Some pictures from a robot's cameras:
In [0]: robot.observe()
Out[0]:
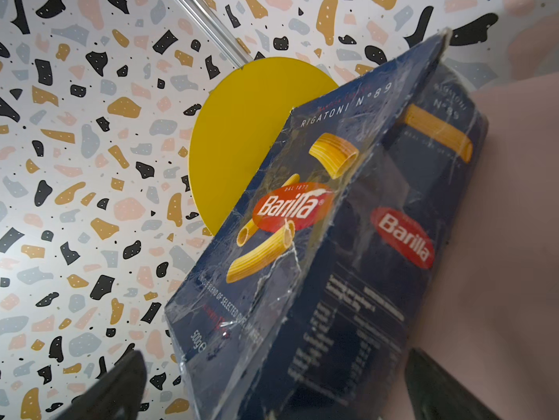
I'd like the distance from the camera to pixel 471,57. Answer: roughly 32.8 centimetres
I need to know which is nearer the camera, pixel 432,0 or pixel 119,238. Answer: pixel 432,0
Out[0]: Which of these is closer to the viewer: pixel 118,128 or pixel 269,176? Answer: pixel 269,176
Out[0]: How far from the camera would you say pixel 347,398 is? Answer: roughly 9.5 centimetres
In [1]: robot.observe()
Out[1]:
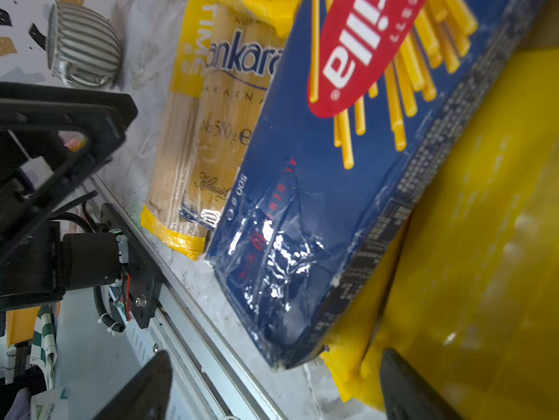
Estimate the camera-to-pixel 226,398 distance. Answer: roughly 21.4 centimetres
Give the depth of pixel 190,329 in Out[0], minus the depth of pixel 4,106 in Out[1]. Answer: 5.6 centimetres
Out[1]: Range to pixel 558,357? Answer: roughly 7.2 centimetres
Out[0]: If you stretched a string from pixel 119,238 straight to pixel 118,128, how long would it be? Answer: roughly 22.7 centimetres
